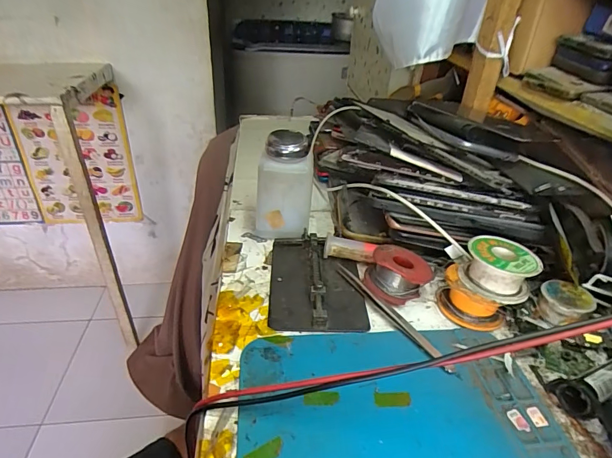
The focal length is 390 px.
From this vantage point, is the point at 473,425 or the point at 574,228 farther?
the point at 574,228

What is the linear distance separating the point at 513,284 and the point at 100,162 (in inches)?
59.66

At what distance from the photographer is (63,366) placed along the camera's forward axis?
1551 mm

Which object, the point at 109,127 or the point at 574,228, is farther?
the point at 109,127

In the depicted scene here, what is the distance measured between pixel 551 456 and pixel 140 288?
5.788 feet

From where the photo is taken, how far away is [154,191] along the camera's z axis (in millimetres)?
1539

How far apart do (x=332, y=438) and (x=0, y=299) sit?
1912 mm

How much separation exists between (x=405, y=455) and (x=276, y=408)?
8.0 cm

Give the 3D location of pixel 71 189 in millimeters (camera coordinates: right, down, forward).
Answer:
(-888, -150, 1485)

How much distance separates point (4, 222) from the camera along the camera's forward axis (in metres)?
1.522

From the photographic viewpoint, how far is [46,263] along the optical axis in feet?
5.373

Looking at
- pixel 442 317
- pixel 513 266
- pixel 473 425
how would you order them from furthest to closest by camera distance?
pixel 442 317, pixel 513 266, pixel 473 425

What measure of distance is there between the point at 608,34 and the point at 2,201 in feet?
5.933

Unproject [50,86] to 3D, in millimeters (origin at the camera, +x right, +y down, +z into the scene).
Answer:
(-693, -387, 1063)

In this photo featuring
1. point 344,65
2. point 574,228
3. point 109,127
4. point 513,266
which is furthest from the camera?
point 344,65

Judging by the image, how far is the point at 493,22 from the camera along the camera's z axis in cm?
42.2

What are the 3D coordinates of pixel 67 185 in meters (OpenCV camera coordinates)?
(-0.900, -0.166, 1.481)

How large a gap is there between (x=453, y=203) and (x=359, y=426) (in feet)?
0.740

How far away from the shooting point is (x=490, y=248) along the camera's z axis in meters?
0.312

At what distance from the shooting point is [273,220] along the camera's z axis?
1.278 ft

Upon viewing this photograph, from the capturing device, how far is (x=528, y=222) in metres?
0.358

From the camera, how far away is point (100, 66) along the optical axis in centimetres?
129.9

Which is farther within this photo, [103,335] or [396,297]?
[103,335]
